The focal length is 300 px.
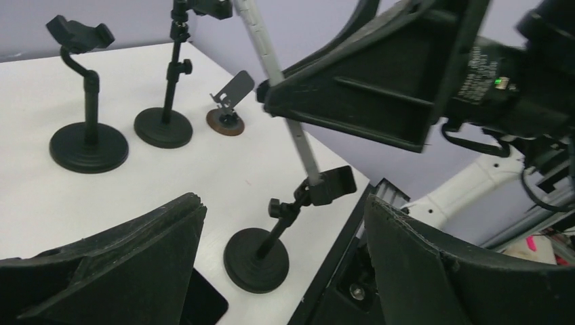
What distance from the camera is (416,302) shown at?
0.273ft

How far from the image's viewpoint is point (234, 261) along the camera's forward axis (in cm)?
46.2

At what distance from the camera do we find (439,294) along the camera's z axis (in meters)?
0.070

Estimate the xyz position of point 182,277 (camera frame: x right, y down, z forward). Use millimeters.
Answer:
(-45, 46, 121)

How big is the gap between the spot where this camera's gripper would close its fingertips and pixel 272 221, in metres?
0.429

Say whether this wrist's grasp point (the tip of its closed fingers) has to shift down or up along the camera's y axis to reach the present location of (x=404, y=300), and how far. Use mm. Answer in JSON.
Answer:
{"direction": "down", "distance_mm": 26}

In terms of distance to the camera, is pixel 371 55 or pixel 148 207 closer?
pixel 371 55

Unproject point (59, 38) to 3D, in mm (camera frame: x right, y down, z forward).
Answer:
(-268, -148, 336)

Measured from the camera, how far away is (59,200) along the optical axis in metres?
0.423

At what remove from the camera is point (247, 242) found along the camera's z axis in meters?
0.491

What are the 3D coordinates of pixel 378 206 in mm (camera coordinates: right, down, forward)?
(36, 17, 123)

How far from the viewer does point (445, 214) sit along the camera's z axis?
46.9 cm

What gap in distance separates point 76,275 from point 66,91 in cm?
65.8

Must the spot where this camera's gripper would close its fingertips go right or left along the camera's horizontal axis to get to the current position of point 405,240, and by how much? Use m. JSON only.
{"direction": "right", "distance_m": 0.040}

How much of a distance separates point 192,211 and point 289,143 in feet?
2.117

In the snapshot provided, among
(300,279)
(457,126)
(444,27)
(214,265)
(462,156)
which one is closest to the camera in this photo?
(444,27)

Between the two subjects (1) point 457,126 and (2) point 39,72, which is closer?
(1) point 457,126

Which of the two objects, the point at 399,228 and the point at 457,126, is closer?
the point at 399,228

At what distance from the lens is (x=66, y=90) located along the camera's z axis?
56.7cm

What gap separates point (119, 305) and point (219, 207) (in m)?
0.468

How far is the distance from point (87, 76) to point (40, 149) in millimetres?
162

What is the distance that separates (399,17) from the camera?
13.9 cm

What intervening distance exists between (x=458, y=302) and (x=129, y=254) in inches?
3.31

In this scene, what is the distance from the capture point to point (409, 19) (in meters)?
0.134

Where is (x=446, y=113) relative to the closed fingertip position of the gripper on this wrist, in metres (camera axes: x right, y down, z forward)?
(0.107, -0.051, 0.043)

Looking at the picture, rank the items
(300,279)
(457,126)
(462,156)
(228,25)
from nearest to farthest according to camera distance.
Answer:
(457,126)
(300,279)
(462,156)
(228,25)

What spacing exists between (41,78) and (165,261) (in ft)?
2.176
